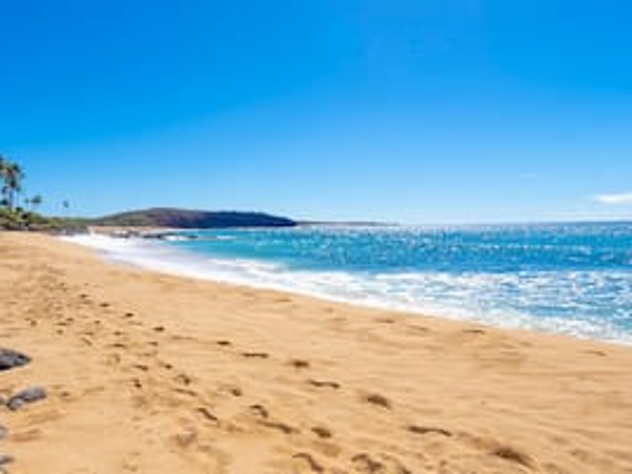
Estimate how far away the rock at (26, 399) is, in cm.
471.7
